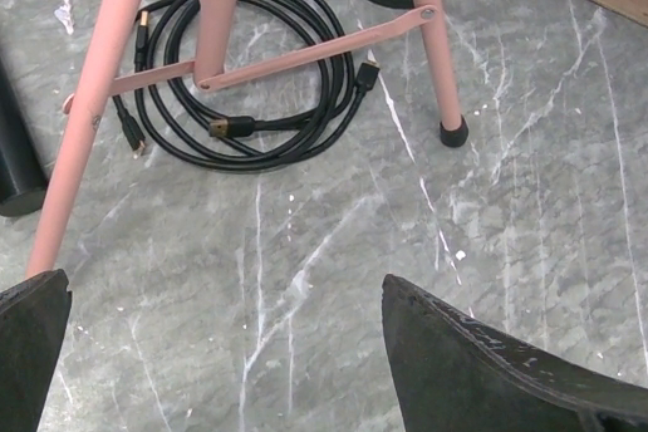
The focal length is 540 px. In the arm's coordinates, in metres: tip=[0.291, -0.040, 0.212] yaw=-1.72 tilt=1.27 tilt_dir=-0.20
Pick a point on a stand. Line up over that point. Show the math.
Stand: pixel (99, 86)
Going straight down, the gripper lands at: (187, 369)
Gap right in the image ≈ -0.047 m
Gap up in the image ≈ 0.091 m
Image right, in the arm's axes = (cos(yaw), sin(yaw)) = (cos(-1.72), sin(-1.72)) = (-0.149, -0.989)
Image up, in the arm's axes = (-sin(yaw), cos(yaw)) = (0.989, -0.149)
Move = gap right * image right + gap up * image up = -0.047 * (-0.149, -0.989) + 0.091 * (0.989, -0.149) = (0.097, 0.033) m
New position = tip + move = (0.291, -0.040) + (0.097, 0.033) = (0.388, -0.007) m
Length of the move = sqrt(0.097^2 + 0.033^2) = 0.102 m
Lined up before moving (within 0.02 m)? 0.102 >= 0.02, so no
